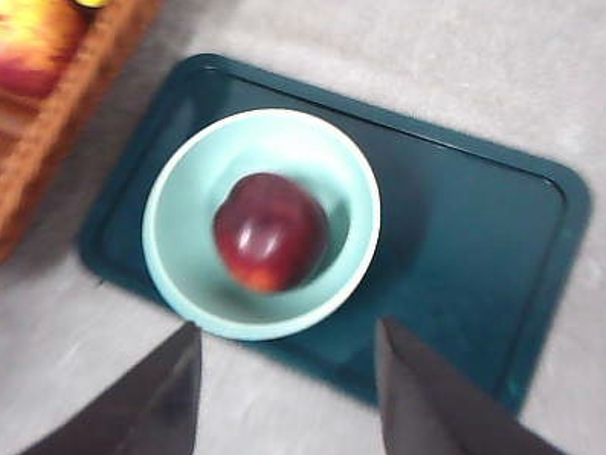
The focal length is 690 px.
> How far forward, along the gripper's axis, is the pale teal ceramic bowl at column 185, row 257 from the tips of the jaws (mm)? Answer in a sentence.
The remaining forward travel before the fingers are even with the pale teal ceramic bowl at column 185, row 257 is 222 mm.
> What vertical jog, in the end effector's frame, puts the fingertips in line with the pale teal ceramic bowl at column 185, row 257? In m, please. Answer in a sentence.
The up/down offset of the pale teal ceramic bowl at column 185, row 257 from the tool axis, in the gripper's frame, is 0.100 m down.
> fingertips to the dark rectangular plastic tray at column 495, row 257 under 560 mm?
yep
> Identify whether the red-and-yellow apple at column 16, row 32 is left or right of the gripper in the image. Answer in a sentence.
To line up with the red-and-yellow apple at column 16, row 32, the gripper must shift left.
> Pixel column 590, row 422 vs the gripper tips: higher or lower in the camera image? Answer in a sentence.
Pixel column 590, row 422 is lower in the camera image.
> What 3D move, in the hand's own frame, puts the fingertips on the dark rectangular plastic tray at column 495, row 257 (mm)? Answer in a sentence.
Using the gripper's own axes, the move from the fingertips to the dark rectangular plastic tray at column 495, row 257 is 113 mm right, 102 mm down and 226 mm forward.
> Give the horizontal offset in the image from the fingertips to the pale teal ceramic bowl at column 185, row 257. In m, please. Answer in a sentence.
The TCP must translate sideways to align with the pale teal ceramic bowl at column 185, row 257, by 0.054 m left.
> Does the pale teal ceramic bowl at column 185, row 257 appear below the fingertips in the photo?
Nope.
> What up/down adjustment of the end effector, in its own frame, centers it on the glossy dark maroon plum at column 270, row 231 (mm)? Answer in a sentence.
For the arm to point straight at the glossy dark maroon plum at column 270, row 231, its up/down shift in gripper coordinates is 75 mm down.
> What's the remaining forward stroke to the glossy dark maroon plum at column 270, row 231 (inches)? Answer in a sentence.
Projected onto the approach axis, the distance from the fingertips to the glossy dark maroon plum at column 270, row 231 comes to 7.9 in.
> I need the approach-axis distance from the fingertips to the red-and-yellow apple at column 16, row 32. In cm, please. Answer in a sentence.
The gripper's remaining advance to be level with the red-and-yellow apple at column 16, row 32 is 30.1 cm.
